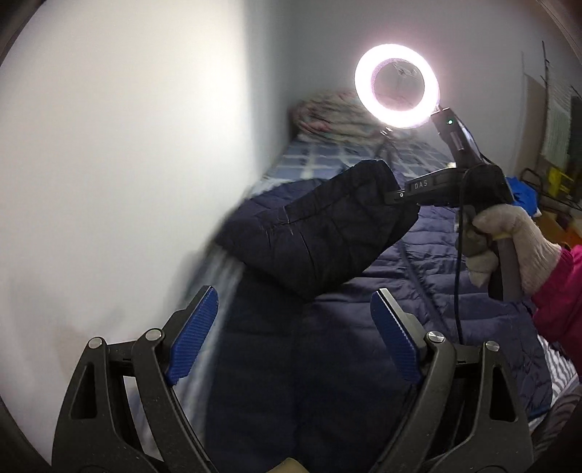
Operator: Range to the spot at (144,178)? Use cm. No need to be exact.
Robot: 27 centimetres
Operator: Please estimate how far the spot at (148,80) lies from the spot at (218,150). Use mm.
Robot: 270 millimetres
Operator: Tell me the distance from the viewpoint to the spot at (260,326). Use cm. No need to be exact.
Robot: 30 centimetres
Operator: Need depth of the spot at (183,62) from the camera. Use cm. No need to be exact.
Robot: 29 centimetres
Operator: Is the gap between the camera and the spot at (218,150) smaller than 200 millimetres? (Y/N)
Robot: N
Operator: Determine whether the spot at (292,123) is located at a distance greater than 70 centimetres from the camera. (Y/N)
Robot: Y
